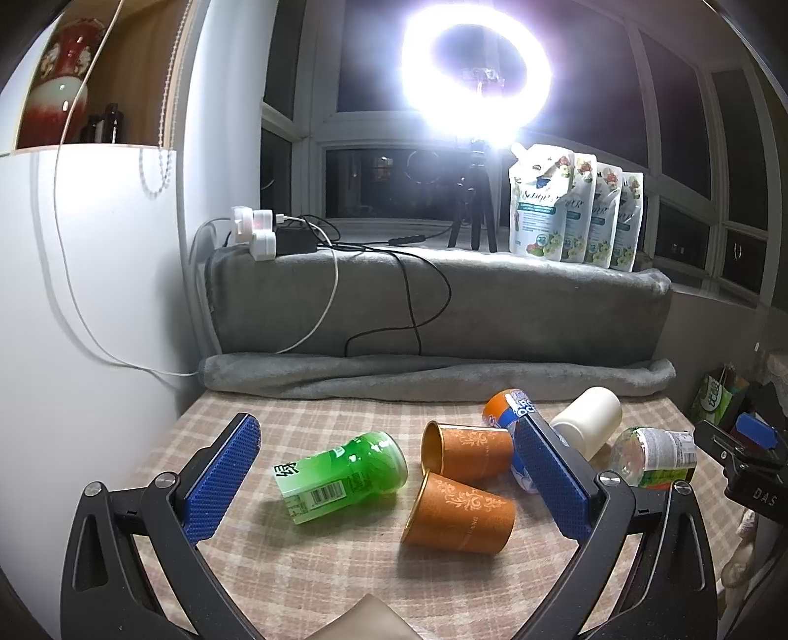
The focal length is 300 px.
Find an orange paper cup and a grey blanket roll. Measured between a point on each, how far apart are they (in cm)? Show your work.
Orange paper cup: at (452, 516), depth ≈ 19.7 cm
Grey blanket roll: at (409, 378), depth ≈ 42.0 cm
Difference in the image plane ≈ 7.7 cm
Depth difference = 42.0 − 19.7 = 22.3 cm
Total distance = √(difference in the image plane² + depth difference²) = √(7.7² + 22.3²) = 23.6 cm
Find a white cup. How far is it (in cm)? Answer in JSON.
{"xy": [589, 421], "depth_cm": 27.5}
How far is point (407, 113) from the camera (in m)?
0.924
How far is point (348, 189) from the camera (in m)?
1.110
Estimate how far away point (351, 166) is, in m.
1.065
